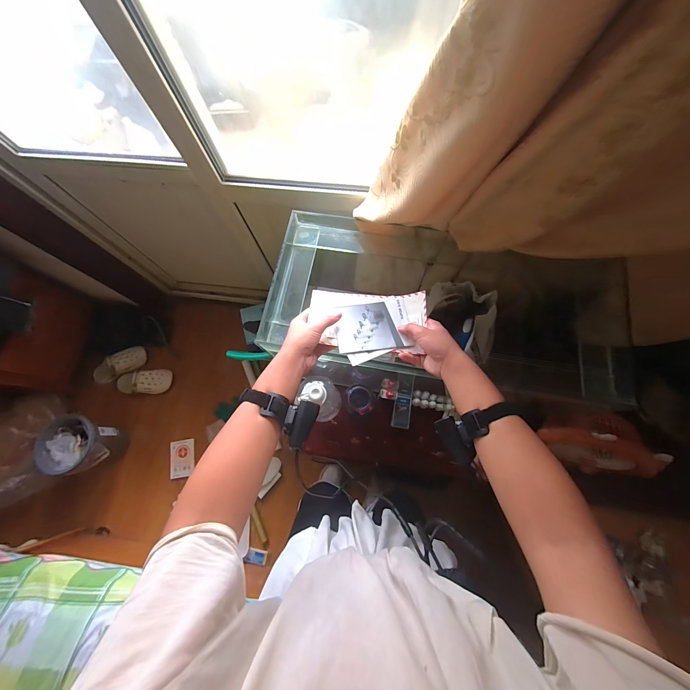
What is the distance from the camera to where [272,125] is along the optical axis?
2019mm

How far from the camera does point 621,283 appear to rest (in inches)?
24.57

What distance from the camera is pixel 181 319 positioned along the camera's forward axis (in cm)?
155.6

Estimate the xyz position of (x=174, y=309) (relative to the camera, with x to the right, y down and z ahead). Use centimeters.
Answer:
(-90.2, -18.8, 154.7)

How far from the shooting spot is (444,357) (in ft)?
1.528

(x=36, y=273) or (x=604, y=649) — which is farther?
(x=36, y=273)

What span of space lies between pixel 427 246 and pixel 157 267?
4.284 feet

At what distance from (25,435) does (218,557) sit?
5.802 feet

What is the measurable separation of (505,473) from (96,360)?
189.9cm

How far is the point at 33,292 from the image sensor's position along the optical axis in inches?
45.61

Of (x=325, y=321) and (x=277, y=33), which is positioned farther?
(x=277, y=33)

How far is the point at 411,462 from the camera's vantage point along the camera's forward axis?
94.9 cm

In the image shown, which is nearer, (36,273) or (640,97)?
(640,97)

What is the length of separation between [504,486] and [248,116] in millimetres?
2488

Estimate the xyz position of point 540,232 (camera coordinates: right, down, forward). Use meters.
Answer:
(0.359, -0.206, 0.537)

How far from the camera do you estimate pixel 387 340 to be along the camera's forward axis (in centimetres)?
53.2

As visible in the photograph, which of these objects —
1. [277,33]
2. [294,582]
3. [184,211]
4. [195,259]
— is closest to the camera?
[294,582]

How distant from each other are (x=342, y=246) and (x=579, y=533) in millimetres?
670

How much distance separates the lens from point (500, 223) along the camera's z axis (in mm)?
556

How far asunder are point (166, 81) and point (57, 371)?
1.507m

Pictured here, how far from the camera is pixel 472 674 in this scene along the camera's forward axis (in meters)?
0.227

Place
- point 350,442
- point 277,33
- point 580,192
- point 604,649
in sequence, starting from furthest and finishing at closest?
point 277,33, point 350,442, point 580,192, point 604,649

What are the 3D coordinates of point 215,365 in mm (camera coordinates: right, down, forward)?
(-701, 113, 1587)
